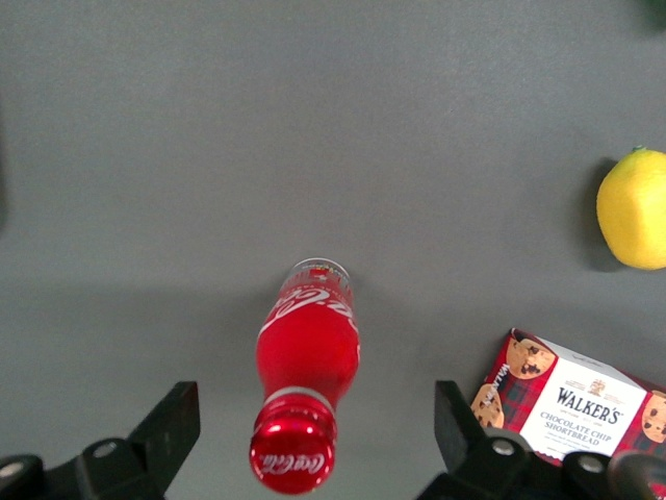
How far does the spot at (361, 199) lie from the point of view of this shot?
29.3 cm

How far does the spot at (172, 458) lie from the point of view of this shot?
11.7 cm

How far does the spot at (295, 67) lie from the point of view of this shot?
27.4 cm

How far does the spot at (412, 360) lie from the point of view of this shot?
31.9 cm

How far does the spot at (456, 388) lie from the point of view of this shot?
12.7 cm

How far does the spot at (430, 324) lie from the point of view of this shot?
31.3 cm

